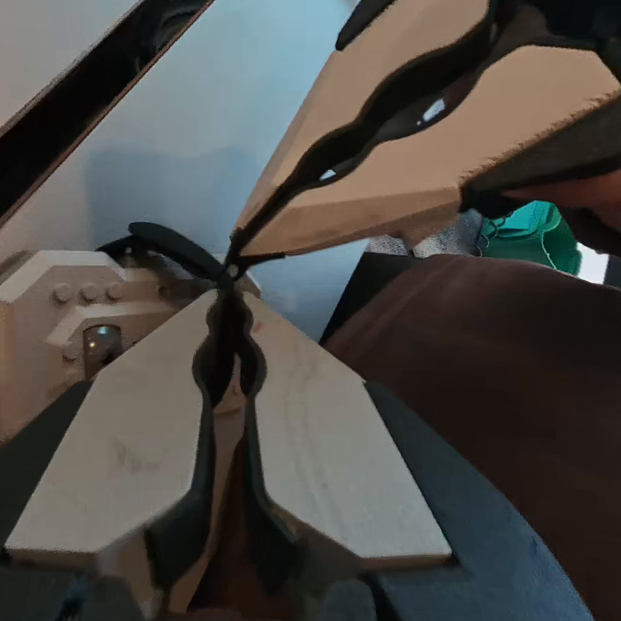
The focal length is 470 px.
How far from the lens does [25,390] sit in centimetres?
11.4

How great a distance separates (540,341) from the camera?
232 mm

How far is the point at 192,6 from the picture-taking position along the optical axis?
223 mm

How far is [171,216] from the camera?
198 millimetres

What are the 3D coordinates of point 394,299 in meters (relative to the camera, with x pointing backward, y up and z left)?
(-0.275, 0.004, -0.043)

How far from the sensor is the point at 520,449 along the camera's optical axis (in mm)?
195

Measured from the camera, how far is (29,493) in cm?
6.4

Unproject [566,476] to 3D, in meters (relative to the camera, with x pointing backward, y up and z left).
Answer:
(-0.184, -0.061, -0.089)

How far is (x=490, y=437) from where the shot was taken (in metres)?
0.201

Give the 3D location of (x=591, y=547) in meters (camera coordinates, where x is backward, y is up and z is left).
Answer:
(-0.166, -0.079, -0.089)

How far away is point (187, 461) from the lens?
0.074 metres

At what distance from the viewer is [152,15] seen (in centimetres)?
20.2
